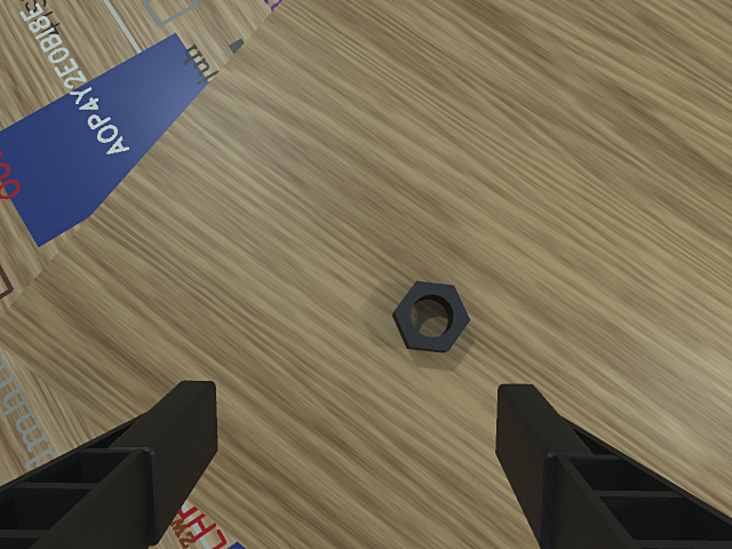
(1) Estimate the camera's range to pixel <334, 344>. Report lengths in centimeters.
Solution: 27.3 centimetres.
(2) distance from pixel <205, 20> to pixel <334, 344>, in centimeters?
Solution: 19.9 centimetres.
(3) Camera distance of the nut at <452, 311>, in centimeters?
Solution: 26.2 centimetres.
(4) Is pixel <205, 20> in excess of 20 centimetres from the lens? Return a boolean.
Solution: True
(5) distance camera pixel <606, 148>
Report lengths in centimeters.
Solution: 29.6 centimetres.
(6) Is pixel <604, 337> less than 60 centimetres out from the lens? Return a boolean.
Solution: True
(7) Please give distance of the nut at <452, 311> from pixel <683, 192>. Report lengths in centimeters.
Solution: 14.7 centimetres.
